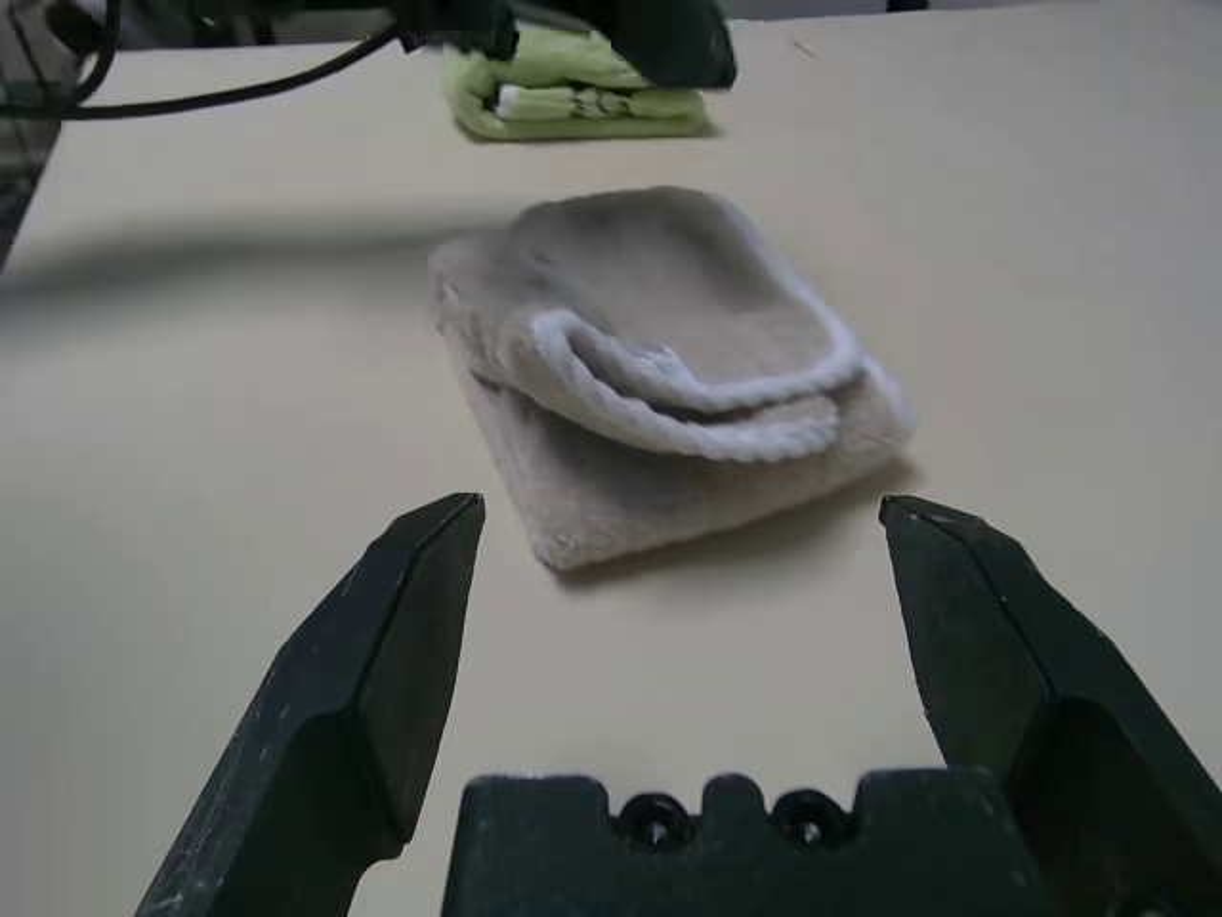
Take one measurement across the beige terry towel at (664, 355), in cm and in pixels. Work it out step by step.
True span: about 13.0 cm
Endpoints: (484, 429), (815, 295)
Apparent span = sqrt((815 - 484)^2 + (429 - 295)^2) = 357 px
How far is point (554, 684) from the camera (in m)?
0.194
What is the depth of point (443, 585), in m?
0.109
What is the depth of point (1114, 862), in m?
0.069
